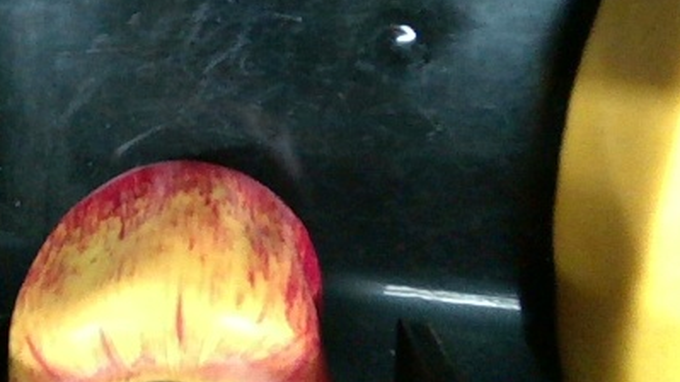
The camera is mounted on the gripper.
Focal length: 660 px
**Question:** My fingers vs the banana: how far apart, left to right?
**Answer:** Right 9.7 cm

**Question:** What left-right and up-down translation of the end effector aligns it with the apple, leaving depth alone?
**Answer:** Left 0.3 cm / up 2.8 cm

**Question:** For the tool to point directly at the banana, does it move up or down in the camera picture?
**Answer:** Up

